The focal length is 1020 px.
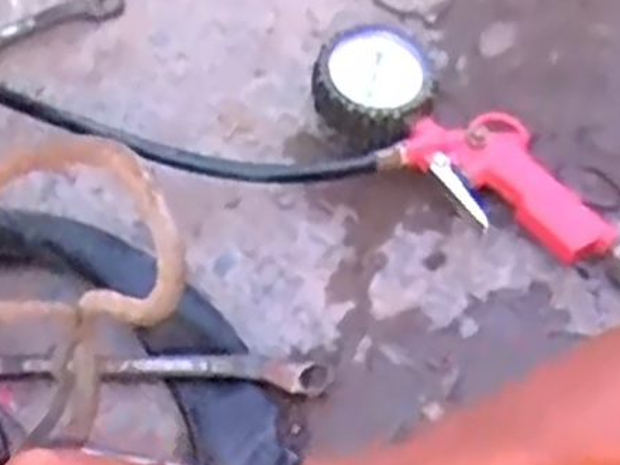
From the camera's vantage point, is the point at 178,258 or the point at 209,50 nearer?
the point at 178,258

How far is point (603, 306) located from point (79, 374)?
1.005 ft

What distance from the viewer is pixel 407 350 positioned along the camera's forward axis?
565 millimetres

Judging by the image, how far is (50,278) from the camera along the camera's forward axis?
1.882ft

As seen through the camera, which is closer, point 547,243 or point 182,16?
point 547,243

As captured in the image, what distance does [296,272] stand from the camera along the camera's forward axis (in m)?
0.587

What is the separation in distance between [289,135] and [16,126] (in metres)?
0.167

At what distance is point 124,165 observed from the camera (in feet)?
1.137

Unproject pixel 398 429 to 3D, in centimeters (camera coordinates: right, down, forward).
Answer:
(4.7, 10.5, 54.0)

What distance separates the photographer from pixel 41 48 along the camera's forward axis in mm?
658

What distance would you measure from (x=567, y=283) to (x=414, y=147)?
0.117 m

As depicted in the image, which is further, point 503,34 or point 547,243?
point 503,34

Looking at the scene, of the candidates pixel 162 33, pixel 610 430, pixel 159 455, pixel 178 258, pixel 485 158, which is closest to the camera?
pixel 610 430

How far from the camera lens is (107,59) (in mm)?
654

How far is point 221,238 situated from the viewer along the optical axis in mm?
597

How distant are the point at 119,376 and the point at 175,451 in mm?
53

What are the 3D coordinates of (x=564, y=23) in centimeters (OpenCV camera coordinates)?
(16.3, -13.4, 65.9)

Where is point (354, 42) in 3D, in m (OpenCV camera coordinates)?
(0.026, -0.112, 0.611)

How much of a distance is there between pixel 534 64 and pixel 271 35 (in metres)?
0.170

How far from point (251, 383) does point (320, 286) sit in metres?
0.079

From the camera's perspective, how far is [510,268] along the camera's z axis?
1.913 feet

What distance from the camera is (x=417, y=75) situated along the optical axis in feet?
1.992

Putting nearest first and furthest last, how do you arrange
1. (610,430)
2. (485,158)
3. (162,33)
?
(610,430)
(485,158)
(162,33)
